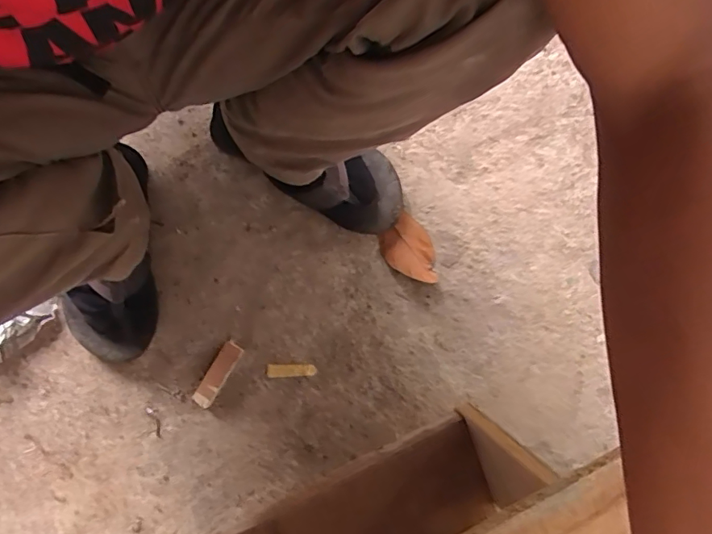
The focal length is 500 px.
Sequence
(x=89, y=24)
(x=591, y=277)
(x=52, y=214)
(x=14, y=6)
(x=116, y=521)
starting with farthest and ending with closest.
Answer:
(x=591, y=277) > (x=116, y=521) > (x=52, y=214) > (x=89, y=24) > (x=14, y=6)

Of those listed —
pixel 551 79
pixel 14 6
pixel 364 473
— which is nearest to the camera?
pixel 14 6

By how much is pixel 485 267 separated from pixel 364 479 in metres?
0.313

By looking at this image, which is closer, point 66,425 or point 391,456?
point 391,456

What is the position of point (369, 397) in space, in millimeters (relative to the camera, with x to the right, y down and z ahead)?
(15, 156, 605)

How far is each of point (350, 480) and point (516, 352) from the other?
278 millimetres

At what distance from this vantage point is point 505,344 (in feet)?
2.067

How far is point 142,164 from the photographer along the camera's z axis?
0.602 meters

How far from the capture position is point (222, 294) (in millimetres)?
613

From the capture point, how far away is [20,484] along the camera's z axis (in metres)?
0.537

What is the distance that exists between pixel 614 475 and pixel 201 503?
0.416 metres

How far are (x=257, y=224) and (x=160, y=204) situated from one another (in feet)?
0.427

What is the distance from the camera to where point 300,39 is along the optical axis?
0.319 meters

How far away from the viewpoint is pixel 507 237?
66.8 centimetres

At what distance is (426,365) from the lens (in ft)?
2.024

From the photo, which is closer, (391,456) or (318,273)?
(391,456)

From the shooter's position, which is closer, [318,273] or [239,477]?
[239,477]

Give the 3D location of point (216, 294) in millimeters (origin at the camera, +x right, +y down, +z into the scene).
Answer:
(-175, 34, 614)

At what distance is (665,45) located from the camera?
213 millimetres

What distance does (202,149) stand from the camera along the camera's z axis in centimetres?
66.0

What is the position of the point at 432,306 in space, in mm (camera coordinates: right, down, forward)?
(95, 49, 644)

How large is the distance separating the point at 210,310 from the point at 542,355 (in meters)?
0.412

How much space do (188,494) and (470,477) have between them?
311 mm
